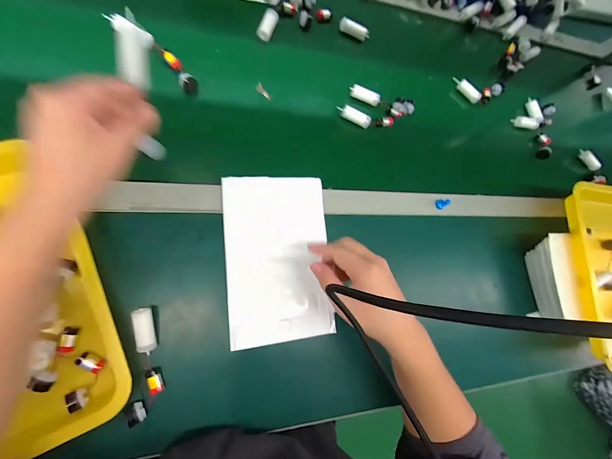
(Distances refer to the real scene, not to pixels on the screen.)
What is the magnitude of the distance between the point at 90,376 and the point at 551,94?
4.268ft

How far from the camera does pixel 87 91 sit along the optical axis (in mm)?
241

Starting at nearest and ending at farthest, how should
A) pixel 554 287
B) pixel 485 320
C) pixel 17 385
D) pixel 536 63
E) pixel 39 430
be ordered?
pixel 485 320 → pixel 17 385 → pixel 39 430 → pixel 554 287 → pixel 536 63

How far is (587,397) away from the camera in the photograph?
1.49 m

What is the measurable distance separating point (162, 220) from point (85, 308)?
0.14m

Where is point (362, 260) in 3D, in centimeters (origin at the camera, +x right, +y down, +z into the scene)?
(6.3, 3.5, 30.8)

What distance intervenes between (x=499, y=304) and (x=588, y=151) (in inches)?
18.43

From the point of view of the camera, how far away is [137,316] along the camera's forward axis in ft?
1.05

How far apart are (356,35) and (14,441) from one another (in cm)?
74.1

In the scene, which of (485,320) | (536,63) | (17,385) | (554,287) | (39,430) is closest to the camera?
(485,320)

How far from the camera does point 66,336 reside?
1.012 feet

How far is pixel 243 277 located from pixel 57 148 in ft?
0.78

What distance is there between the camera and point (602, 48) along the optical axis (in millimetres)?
806

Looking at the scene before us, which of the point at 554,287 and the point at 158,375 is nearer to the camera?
the point at 158,375

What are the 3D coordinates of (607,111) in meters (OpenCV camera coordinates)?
(0.826, -0.325, 0.755)

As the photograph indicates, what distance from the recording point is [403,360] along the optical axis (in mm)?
337

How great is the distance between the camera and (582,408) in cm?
146.9

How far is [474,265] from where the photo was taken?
50.5cm

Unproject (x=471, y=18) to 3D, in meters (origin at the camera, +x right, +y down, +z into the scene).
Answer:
(0.371, -0.473, 0.618)

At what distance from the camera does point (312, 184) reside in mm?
431

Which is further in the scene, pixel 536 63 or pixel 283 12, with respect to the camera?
pixel 536 63
